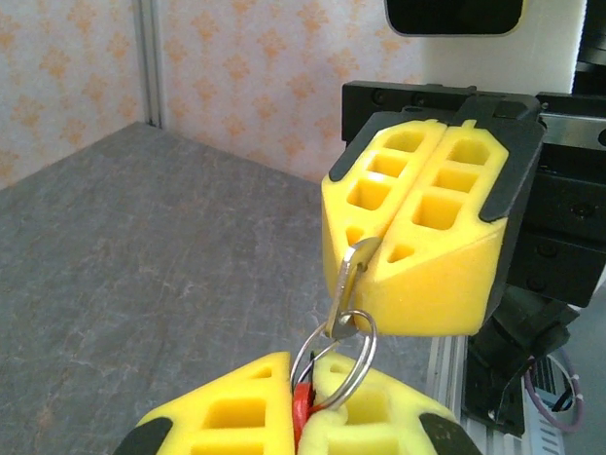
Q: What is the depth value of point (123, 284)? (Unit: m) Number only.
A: 0.505
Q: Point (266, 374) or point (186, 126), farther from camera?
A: point (186, 126)
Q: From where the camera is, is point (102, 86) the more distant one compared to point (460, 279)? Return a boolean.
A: true
